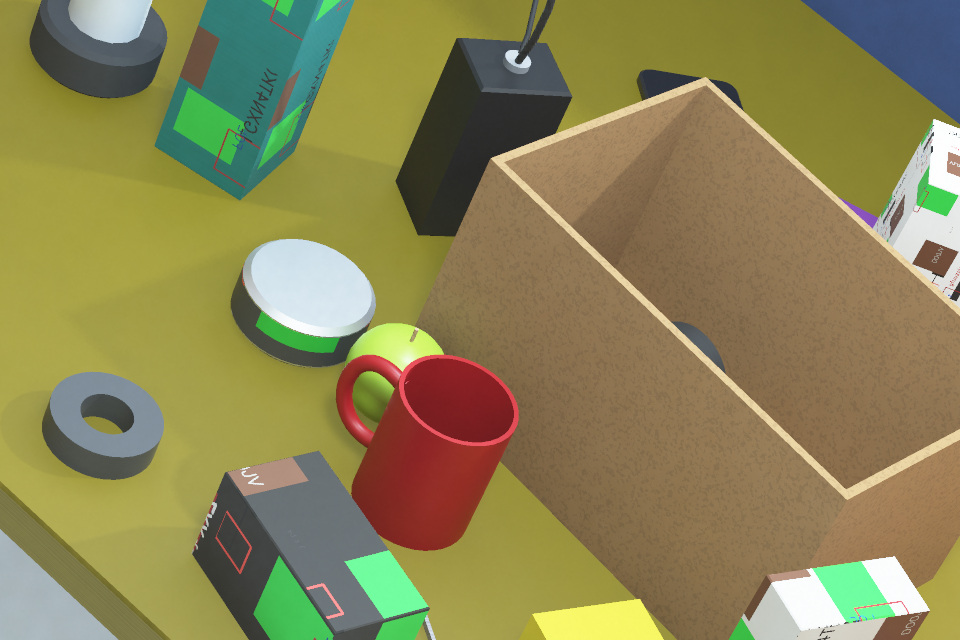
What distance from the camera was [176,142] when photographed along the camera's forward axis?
7.080 feet

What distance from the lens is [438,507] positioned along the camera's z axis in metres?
1.960

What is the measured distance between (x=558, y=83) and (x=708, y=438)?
1.017 ft

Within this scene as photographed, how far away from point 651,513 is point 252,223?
1.116ft

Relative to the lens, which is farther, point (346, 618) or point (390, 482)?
point (390, 482)

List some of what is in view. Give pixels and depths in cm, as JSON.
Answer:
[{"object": "can", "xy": [302, 302], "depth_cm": 205.4}, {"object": "box", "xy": [303, 558], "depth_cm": 184.8}]

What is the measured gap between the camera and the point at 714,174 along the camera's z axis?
2139 mm

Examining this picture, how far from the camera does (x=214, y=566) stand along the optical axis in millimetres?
1902

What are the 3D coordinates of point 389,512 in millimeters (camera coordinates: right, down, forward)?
(-53, 112, 1970)

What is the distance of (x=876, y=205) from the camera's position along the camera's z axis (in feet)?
7.841

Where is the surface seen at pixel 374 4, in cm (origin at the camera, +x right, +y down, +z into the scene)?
(-7.3, -22.0, 236.1)

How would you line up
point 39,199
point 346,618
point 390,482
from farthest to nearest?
point 39,199, point 390,482, point 346,618

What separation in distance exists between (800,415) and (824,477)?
0.869 feet

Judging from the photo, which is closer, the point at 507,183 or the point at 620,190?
the point at 507,183

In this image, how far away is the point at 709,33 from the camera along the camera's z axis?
97.44 inches

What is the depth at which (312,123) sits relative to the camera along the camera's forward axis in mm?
2241

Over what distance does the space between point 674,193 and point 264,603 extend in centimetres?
45.3

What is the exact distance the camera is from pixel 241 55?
6.890 ft
